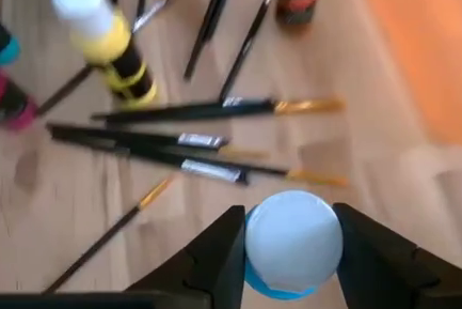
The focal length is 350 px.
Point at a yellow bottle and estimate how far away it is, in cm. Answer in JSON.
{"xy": [96, 21], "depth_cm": 19.2}
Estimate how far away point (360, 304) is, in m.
0.082
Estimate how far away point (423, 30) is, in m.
0.301
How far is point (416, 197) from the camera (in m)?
0.248
